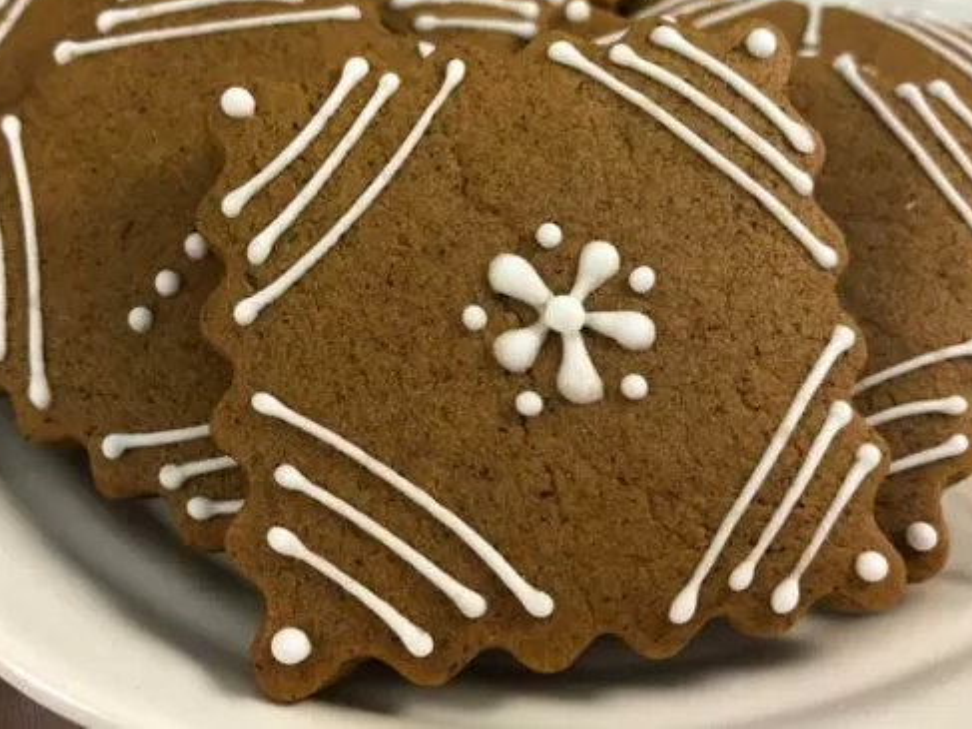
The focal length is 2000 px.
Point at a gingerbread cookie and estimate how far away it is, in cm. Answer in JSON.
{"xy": [541, 362], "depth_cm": 22.1}
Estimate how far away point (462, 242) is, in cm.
22.4
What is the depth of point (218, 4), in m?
0.26
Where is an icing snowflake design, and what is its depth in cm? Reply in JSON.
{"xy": [565, 320], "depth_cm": 21.8}
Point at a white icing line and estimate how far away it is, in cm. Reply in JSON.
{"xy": [200, 30], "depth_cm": 25.3}
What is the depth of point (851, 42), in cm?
27.5
